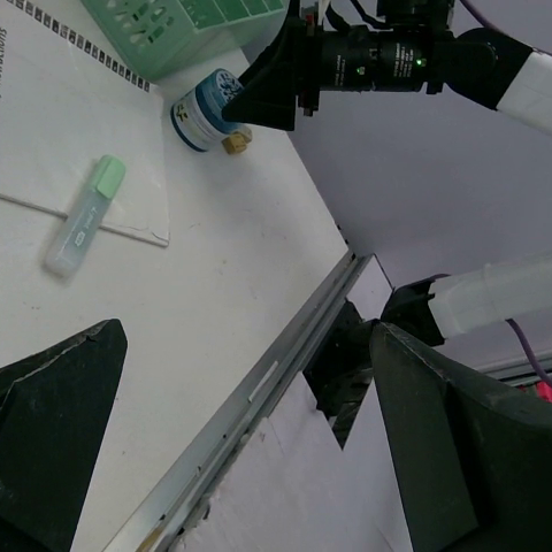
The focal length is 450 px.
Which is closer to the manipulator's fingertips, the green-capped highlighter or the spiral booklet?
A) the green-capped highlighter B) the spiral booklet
A)
